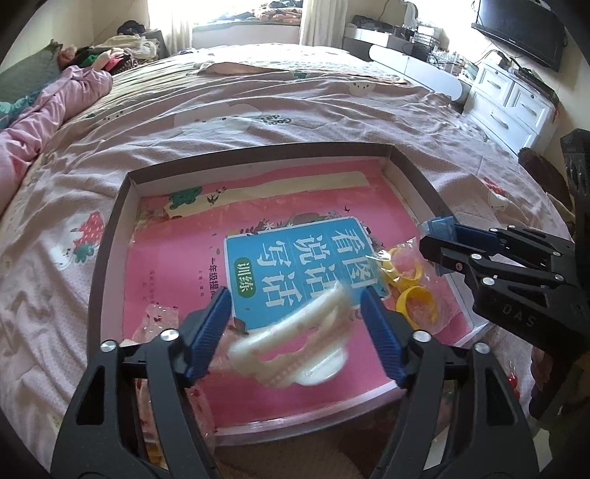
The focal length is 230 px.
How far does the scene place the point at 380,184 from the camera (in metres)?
0.25

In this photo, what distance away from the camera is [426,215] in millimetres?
210

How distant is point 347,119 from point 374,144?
13.2cm

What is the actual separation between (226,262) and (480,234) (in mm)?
201

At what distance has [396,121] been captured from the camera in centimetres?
36.5

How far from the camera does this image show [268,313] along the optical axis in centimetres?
14.9

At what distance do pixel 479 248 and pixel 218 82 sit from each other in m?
0.56

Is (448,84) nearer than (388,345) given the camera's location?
No

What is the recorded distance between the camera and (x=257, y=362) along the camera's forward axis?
0.08 m

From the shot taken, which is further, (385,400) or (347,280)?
(347,280)

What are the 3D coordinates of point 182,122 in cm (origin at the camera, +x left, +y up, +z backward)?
(18.9, 19.0, -31.5)

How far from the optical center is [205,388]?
11.0 centimetres

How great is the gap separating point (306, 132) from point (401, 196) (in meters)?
0.16

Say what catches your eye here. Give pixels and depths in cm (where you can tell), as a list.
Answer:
- TV (516, 33)
- pink jacket (55, 106)
- clear bag (405, 280)
- shallow brown box (257, 154): 21.6 cm
- small translucent blue case (441, 228): 14.7 cm

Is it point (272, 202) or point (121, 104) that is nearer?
point (272, 202)

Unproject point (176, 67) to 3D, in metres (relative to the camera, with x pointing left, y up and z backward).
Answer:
(0.547, 0.776, -0.727)

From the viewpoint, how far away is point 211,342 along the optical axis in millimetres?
82

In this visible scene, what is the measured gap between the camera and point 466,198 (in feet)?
0.80
